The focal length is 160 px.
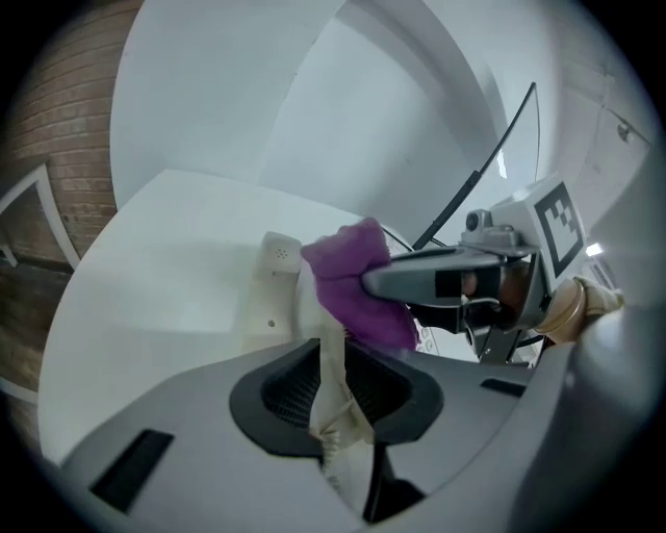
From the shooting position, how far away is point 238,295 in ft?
0.503

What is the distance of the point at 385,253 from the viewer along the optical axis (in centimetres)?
12.2

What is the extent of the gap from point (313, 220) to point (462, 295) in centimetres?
32.2

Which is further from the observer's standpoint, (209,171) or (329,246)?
(209,171)

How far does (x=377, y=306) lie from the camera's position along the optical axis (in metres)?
0.126

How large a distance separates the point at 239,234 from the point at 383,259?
0.205 m

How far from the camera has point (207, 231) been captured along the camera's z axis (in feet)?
0.612

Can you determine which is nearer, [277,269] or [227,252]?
[277,269]

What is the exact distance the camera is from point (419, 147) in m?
0.572

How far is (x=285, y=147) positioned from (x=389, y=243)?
1.311 ft

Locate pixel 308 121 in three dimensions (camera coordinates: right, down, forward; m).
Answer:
(-0.074, -0.452, 0.396)

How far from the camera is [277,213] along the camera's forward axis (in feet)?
0.990

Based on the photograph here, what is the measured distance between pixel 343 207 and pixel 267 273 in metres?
0.641

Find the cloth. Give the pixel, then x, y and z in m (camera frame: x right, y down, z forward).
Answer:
[356, 283], at (0.020, 0.017, 0.124)

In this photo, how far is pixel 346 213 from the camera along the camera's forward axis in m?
0.483

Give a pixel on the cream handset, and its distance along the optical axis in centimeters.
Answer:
(274,287), 14.5 centimeters

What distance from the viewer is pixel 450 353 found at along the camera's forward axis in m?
0.248

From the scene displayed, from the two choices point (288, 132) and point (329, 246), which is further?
point (288, 132)

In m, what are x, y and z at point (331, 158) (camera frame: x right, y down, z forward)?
(-0.002, -0.392, 0.526)
